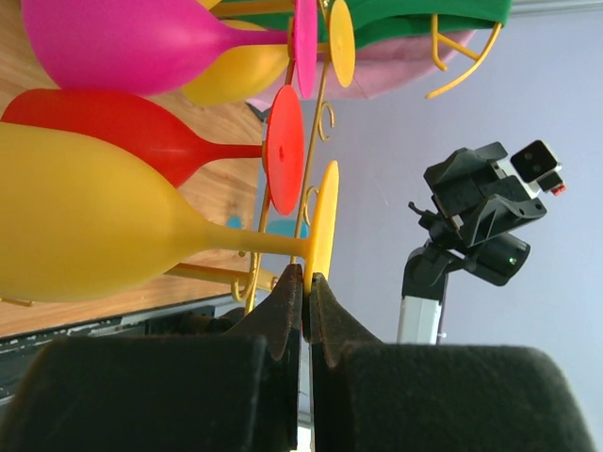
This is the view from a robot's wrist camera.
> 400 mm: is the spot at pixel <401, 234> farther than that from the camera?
Yep
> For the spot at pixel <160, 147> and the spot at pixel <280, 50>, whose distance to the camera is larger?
The spot at pixel <280, 50>
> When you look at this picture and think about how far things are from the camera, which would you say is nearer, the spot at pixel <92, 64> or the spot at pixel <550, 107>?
The spot at pixel <92, 64>
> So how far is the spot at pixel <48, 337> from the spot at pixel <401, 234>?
707 mm
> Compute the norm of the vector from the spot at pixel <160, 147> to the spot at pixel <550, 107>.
871 mm
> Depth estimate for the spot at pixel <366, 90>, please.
491 mm
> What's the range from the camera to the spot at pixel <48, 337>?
445 mm
